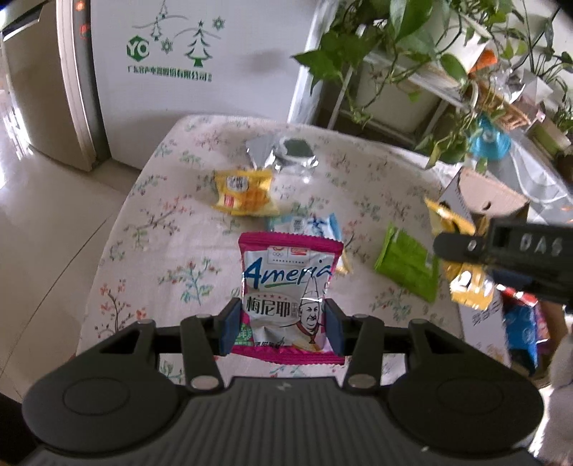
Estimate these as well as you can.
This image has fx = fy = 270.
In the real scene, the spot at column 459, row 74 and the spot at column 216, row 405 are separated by 0.438 m, point to point.
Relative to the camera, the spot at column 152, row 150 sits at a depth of 0.572 m.
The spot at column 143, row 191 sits 0.274 m from the camera.
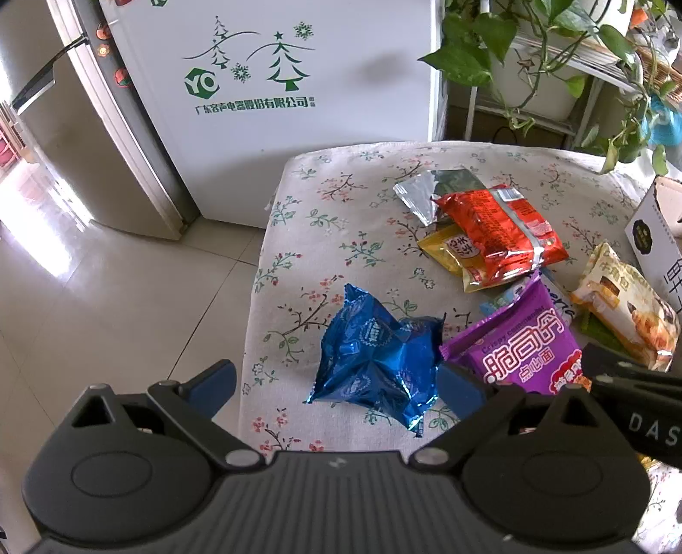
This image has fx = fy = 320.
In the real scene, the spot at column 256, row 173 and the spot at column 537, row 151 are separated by 0.458 m, point to point.
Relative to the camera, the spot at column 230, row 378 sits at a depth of 0.120 m.
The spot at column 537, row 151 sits 0.369 m from the camera.
